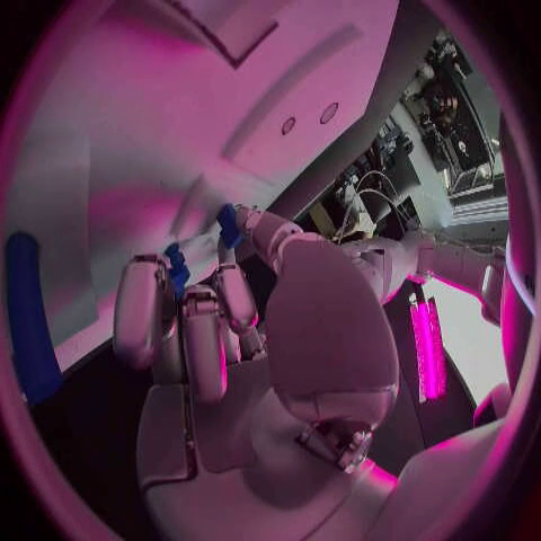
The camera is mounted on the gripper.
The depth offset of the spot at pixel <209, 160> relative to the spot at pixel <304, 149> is -5.9 cm.
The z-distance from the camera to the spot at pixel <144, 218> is 7.4 cm.
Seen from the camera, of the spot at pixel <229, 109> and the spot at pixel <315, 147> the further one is the spot at pixel <315, 147>.
